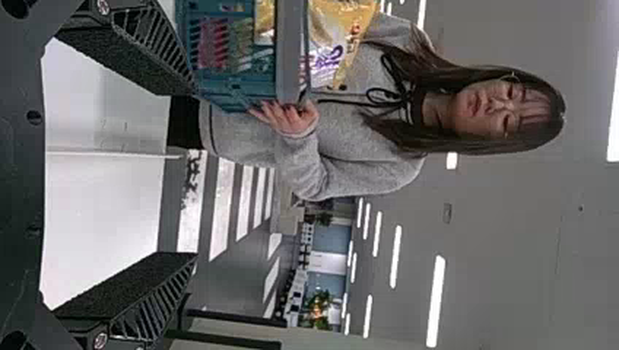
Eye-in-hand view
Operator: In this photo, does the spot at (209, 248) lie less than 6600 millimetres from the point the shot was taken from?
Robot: Yes.
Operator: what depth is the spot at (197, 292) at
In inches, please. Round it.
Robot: About 116 inches.
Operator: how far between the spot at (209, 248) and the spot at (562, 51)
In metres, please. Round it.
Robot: About 3.41 metres.
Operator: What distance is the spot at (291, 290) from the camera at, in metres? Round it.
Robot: About 10.37 metres.
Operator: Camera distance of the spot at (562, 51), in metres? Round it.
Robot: About 2.31 metres.
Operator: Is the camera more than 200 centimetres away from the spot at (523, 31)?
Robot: Yes.
